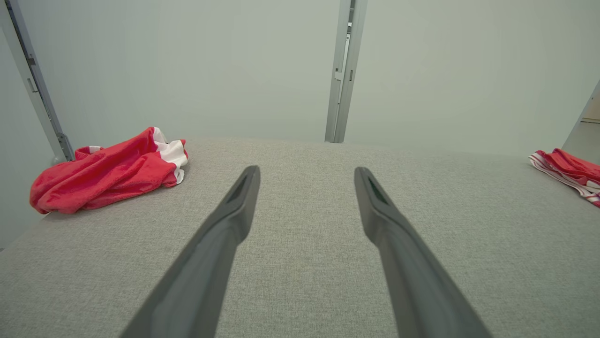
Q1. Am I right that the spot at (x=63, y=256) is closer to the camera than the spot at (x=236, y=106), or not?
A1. yes

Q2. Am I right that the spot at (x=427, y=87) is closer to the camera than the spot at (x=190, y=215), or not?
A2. no

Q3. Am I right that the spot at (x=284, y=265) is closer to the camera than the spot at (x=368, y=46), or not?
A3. yes

